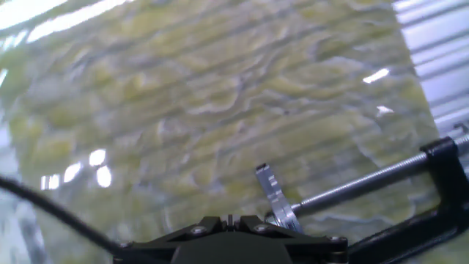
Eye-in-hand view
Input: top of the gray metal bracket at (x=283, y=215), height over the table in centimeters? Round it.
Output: 7cm.
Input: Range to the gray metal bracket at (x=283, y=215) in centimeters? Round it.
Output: 41cm.
